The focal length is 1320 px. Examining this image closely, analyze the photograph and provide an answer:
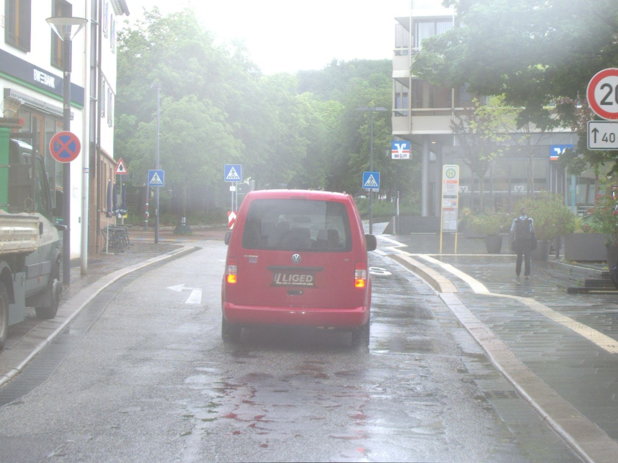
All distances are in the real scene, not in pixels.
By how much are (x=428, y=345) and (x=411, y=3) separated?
64422 millimetres

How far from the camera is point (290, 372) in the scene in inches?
516

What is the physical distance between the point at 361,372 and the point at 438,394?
2.11 m

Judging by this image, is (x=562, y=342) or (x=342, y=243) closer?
(x=342, y=243)

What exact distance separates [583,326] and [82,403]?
9.62m

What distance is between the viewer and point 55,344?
14.6 m

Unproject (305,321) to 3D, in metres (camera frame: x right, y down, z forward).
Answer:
(-0.04, 0.97, 14.32)

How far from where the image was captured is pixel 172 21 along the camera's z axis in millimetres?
75140

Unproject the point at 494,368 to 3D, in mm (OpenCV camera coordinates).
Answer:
(1987, 1453, 14122)

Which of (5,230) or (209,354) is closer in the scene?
(5,230)

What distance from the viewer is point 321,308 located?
14.4 metres

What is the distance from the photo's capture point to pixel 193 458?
8361 mm

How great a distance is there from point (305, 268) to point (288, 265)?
189mm

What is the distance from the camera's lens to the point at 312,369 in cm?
1402

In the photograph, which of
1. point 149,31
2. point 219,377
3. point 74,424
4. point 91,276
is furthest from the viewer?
point 149,31

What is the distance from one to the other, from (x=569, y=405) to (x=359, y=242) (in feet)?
13.5

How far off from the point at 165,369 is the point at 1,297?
177 centimetres

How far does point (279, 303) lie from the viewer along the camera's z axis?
14390 mm

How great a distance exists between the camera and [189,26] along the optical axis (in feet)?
254

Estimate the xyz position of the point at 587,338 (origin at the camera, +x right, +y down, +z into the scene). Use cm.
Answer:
(348, 134, 1653)

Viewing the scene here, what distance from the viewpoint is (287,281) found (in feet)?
47.1

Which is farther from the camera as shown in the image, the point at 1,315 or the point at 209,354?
the point at 209,354

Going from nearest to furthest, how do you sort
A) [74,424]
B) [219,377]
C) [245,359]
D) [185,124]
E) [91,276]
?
[74,424] < [219,377] < [245,359] < [91,276] < [185,124]
